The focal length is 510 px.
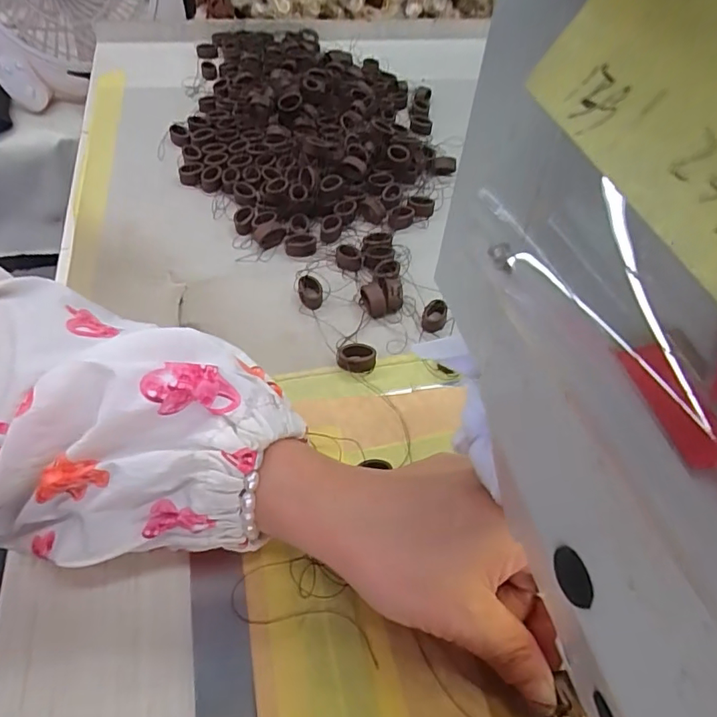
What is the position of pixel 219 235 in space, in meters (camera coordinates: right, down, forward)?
(-0.099, -0.087, 0.365)

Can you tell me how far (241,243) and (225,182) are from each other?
6.6 centimetres

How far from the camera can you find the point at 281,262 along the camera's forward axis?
1.146 feet

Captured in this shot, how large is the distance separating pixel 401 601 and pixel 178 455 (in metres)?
0.093

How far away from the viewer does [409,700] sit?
0.642 ft

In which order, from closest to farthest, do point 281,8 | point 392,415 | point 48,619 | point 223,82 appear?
point 48,619 < point 392,415 < point 223,82 < point 281,8

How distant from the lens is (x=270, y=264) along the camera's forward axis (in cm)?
34.9

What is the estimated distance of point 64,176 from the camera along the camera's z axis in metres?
0.595

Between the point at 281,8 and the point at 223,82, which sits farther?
the point at 281,8

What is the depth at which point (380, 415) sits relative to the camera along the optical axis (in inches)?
10.84

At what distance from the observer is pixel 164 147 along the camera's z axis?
0.418 m

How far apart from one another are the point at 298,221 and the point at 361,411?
0.527 ft

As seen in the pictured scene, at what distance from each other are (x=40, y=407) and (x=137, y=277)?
0.166 metres

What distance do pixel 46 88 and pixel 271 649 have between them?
0.670 meters

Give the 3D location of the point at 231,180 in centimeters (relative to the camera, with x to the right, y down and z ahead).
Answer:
(-9.8, -13.7, 39.5)

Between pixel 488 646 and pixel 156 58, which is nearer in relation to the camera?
pixel 488 646

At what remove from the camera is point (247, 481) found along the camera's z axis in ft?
0.605

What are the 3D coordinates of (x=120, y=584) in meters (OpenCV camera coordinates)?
(-0.102, 0.097, 0.220)

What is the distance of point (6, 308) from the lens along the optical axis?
20.8 cm

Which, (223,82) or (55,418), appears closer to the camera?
(55,418)

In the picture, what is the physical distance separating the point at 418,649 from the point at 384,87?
0.491 meters

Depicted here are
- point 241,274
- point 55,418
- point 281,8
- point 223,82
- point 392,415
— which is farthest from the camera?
point 281,8

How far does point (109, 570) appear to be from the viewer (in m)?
0.223
